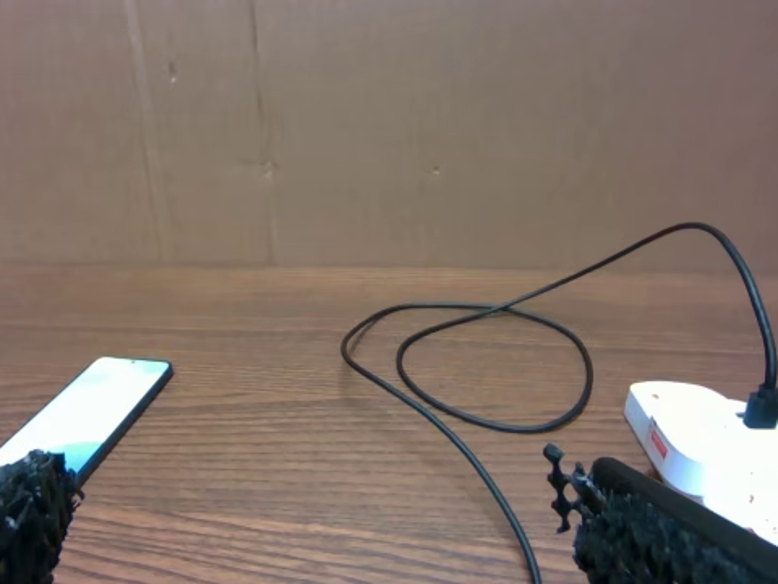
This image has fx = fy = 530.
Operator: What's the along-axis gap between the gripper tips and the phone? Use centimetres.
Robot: 24.5
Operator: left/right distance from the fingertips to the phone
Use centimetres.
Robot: 18.0 left
